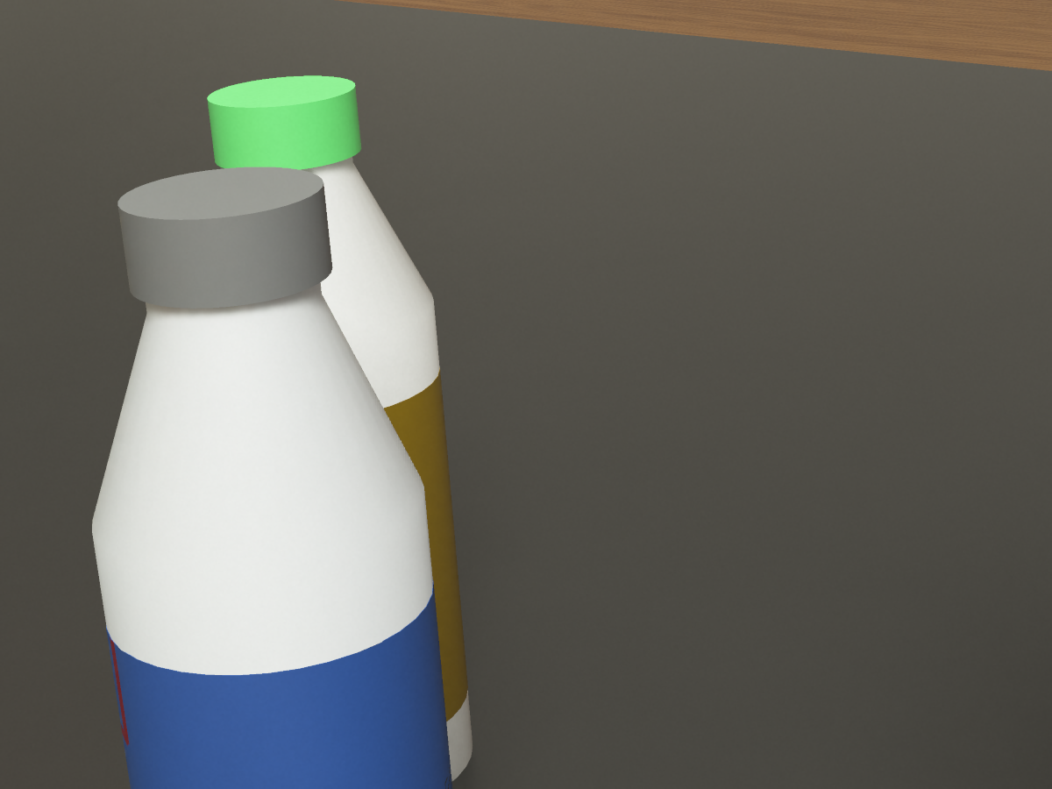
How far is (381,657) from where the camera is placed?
310mm

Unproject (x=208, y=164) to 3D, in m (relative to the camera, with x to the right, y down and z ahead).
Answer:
(-0.159, -0.115, 1.043)

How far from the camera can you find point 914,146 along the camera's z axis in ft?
3.203

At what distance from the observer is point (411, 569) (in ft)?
1.030

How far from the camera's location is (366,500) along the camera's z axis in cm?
30.5

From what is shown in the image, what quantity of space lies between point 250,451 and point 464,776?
183 mm

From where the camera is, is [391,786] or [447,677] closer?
[391,786]

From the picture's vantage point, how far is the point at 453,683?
17.94 inches

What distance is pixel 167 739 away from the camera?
1.022ft

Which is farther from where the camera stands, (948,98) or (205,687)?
(948,98)

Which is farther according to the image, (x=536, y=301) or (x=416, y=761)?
(x=536, y=301)

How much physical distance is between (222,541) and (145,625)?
0.066 feet

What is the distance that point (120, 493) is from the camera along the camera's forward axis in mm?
307

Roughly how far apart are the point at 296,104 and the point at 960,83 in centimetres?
75.1

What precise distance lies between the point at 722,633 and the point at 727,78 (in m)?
0.679

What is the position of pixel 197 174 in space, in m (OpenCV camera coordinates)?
(-0.050, -0.033, 0.316)

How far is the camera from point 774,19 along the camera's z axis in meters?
4.659
